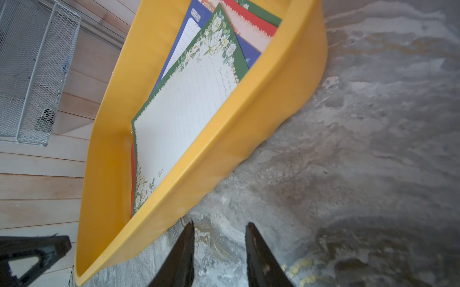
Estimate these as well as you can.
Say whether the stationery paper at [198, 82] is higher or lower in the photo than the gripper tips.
higher
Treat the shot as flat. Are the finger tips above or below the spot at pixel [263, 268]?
above
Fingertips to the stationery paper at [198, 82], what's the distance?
0.143 meters
